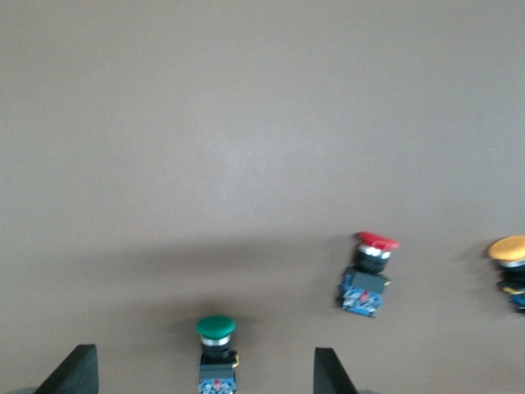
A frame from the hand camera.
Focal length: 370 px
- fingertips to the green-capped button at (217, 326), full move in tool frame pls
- Left 0.3 cm, then down 6.5 cm, then forward 19.3 cm.
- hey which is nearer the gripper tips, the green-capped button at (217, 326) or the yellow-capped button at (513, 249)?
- The green-capped button.
